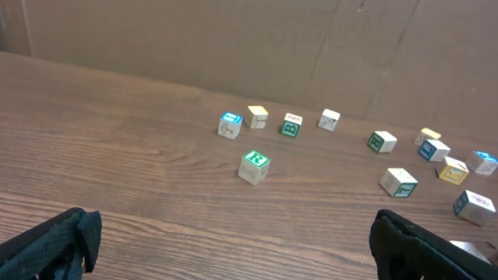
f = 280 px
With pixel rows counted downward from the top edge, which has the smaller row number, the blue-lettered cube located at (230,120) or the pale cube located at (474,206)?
the blue-lettered cube
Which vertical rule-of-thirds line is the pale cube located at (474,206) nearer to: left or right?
right
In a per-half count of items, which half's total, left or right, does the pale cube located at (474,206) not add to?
left
